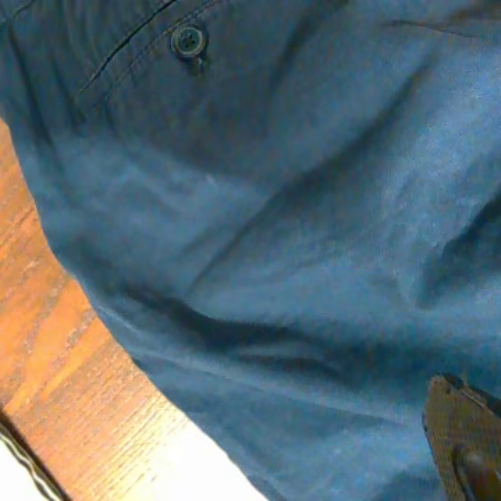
Operator: how far in front of the tool tip is the navy garment @ (337, 176), along the approach
Answer in millimetres. Answer in JSON.
Robot: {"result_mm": 106}
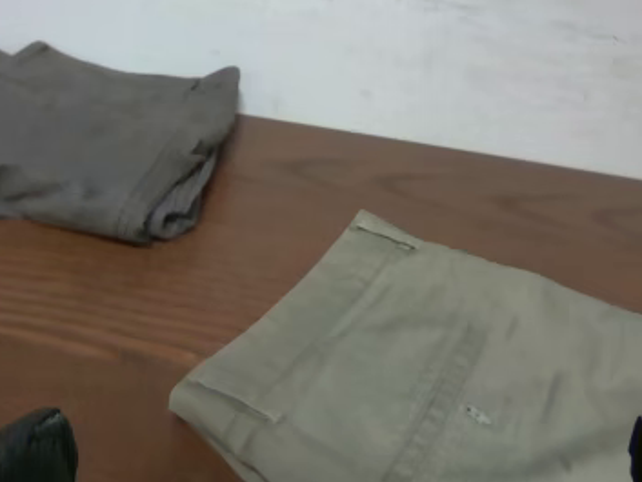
Operator: how far in front of the tool tip is the khaki shorts @ (421, 402), along the approach
Answer in millimetres. Answer in JSON.
Robot: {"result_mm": 174}
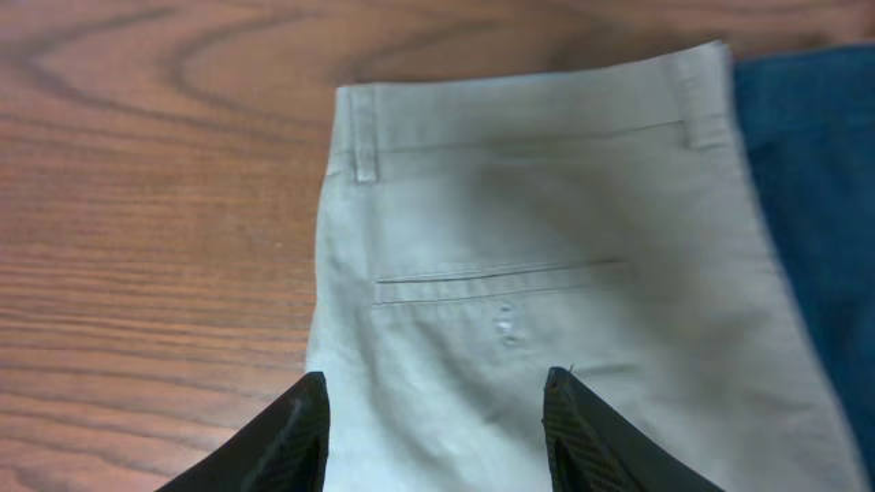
Operator: how far in front of the tool tip is the khaki shorts @ (542, 239), along the approach
Answer in millimetres. Answer in JSON.
Robot: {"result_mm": 155}
